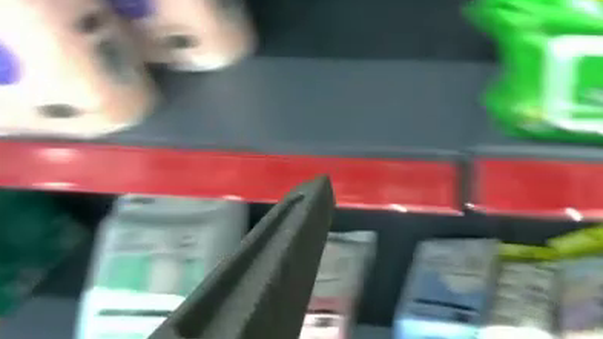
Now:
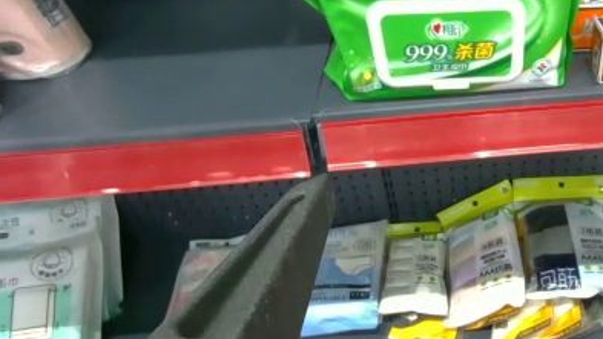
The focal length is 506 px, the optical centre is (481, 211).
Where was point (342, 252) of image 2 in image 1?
[448, 267]
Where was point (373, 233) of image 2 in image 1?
[483, 252]
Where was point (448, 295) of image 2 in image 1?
[556, 335]
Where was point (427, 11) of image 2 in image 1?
out of view
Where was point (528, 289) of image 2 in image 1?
out of view
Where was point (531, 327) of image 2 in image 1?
out of view
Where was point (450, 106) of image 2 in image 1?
out of view
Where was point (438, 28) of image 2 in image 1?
out of view
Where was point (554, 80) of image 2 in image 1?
out of view
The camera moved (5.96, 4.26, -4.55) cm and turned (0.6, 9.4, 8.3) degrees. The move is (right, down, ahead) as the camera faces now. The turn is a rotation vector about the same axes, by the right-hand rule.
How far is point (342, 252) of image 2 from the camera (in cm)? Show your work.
In image 1: (448, 267)
Lens distortion: small
Without the rotation = (448, 267) rotated by (-0.6, -9.4, -8.3) degrees = (372, 284)
Disparity in y = 284 − 252 = 32 px
Pixels from centre = 284 − 211 = 73 px
Depth = (focal length × move down − pixels from centre × move ahead) / disparity = (506 × 4.26 − 73 × (-4.55)) / 32 = (2155.56 − (-332.15)) / 32 = 2487.71 / 32 = 77.7 cm
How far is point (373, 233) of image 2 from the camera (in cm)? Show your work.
In image 1: (483, 252)
Lens distortion: small
Without the rotation = (483, 252) rotated by (-0.6, -9.4, -8.3) degrees = (406, 263)
Disparity in x = 406 − 373 = 33 px
Pixels from centre = 406 − 481 = -75 px
Depth = (focal length × move right − pixels from centre × move ahead) / disparity = (506 × 5.96 − (-75) × (-4.55)) / 33 = (3015.76 − 341.25) / 33 = 2674.51 / 33 = 81.0 cm
